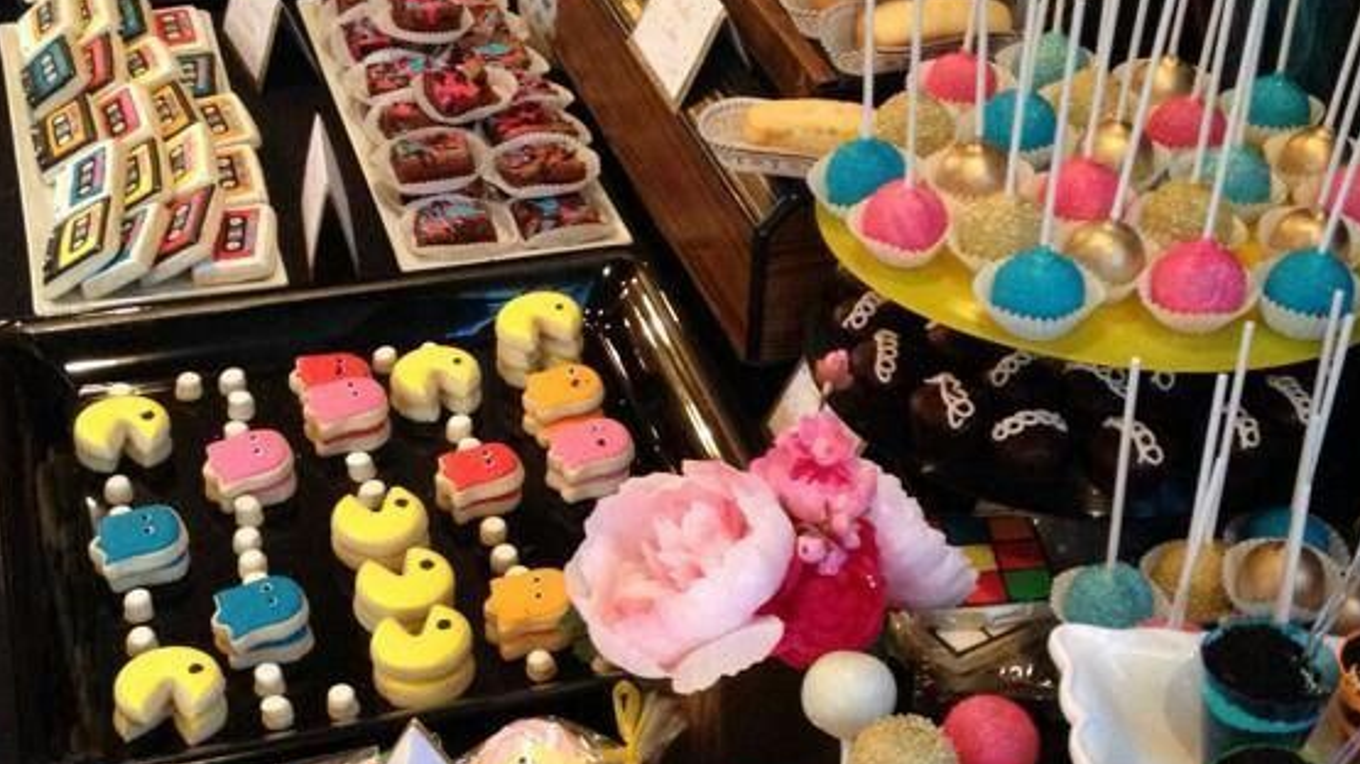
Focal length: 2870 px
farther of the black serving tray and the cake pop stick at (1150, 84):
the black serving tray
